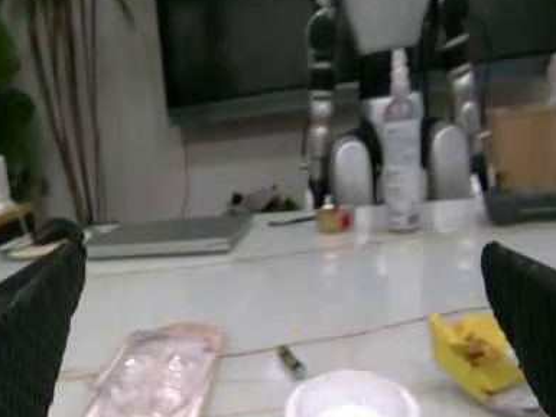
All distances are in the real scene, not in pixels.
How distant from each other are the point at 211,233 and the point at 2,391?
0.74m

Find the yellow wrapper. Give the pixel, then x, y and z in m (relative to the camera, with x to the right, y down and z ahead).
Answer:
[472, 348], at (0.140, 0.077, 0.351)

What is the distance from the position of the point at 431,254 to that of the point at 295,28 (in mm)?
1837

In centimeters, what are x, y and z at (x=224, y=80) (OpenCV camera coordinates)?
(-29.0, -49.8, 244.9)

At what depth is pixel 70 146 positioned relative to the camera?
2593 millimetres

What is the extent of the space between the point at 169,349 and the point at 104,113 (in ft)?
8.31

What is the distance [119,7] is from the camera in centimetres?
259.5

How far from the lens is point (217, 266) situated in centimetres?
70.3

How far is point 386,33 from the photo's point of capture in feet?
3.44

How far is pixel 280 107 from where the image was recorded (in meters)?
2.38

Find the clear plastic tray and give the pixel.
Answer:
(150, 380)

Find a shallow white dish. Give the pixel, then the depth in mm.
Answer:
[351, 414], 350 mm

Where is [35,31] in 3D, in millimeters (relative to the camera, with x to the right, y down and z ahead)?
(-1305, -715, 2425)

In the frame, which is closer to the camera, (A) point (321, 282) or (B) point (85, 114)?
(A) point (321, 282)

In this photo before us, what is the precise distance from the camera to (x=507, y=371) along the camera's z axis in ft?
1.09

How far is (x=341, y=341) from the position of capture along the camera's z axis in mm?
458

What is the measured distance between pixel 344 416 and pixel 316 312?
0.584 ft

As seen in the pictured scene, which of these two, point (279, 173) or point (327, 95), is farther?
point (279, 173)

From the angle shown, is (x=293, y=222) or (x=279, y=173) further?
(x=279, y=173)

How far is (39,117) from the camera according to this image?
110.37 inches
